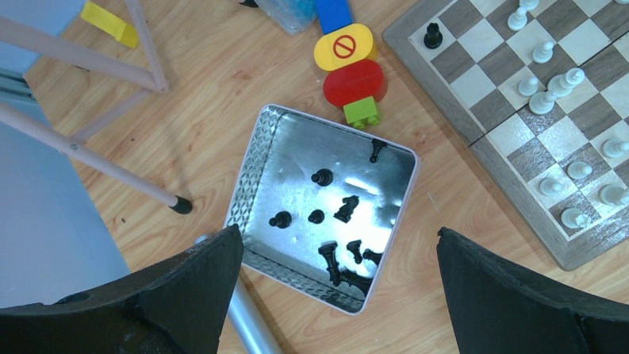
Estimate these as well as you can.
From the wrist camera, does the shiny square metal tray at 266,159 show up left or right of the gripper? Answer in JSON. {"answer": "left"}
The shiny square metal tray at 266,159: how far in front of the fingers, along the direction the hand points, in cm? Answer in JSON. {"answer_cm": 20.4}
